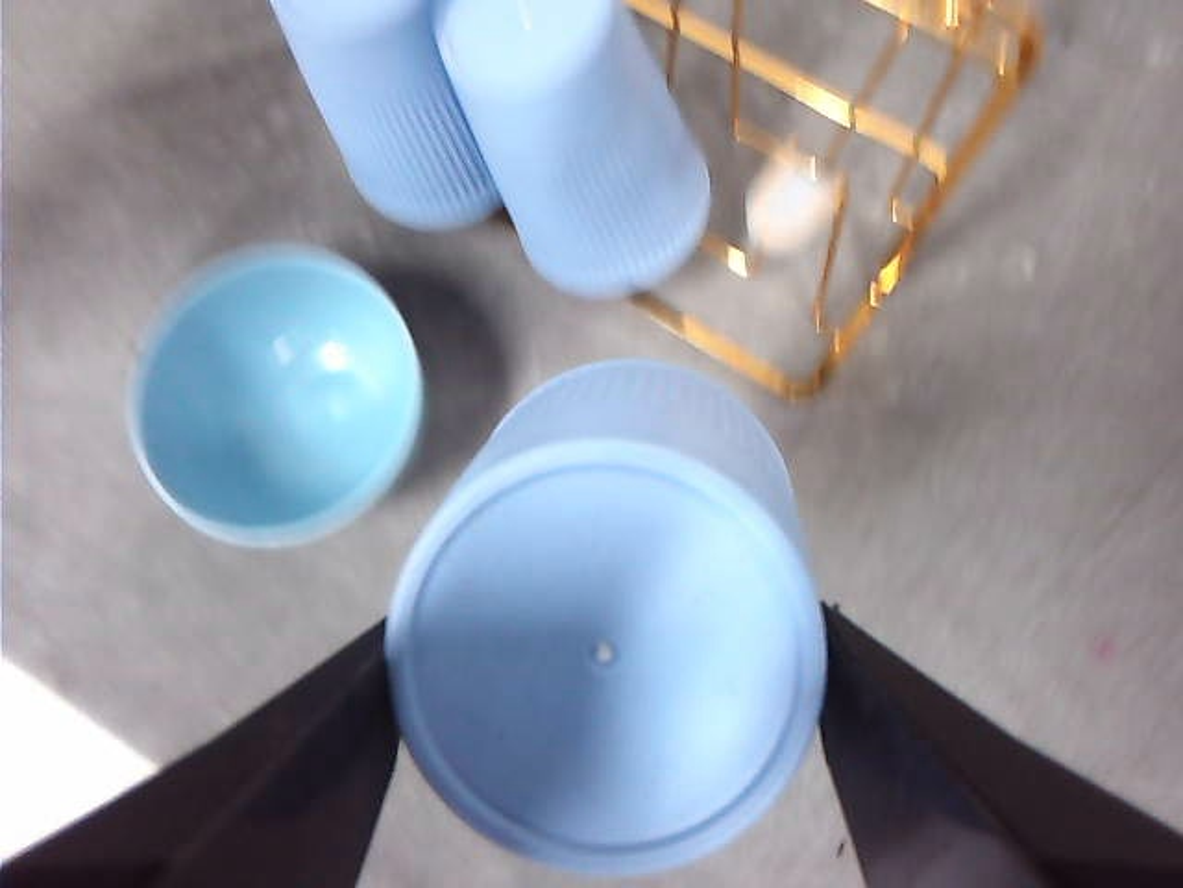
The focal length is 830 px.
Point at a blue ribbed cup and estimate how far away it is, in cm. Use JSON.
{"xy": [607, 705], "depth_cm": 10.2}
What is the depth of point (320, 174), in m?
0.41
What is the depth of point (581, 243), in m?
0.31
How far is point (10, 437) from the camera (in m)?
0.41
